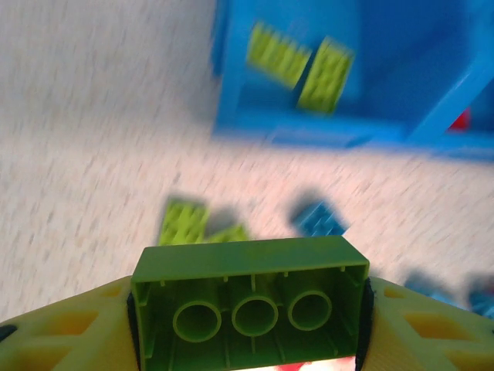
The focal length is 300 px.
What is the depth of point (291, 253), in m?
0.086
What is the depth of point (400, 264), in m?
0.275
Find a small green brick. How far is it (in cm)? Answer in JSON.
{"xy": [328, 73], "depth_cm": 25.9}
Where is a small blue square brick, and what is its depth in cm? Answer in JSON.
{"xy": [316, 220], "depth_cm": 23.9}
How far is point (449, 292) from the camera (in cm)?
28.4
